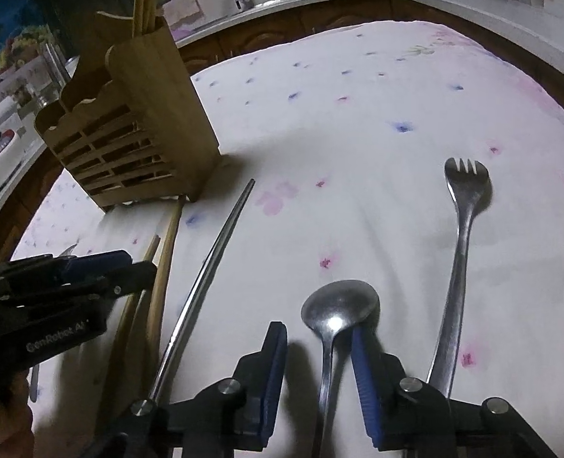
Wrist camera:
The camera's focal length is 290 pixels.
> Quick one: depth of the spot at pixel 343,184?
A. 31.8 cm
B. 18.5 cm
B
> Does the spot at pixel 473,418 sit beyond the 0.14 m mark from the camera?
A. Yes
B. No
B
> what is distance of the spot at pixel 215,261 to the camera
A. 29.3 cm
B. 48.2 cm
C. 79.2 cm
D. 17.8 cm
D
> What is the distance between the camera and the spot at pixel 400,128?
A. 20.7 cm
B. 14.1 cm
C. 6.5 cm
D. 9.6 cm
A
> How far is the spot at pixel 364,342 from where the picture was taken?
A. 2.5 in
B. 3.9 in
B
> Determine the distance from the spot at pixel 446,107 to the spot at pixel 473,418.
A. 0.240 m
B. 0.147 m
A
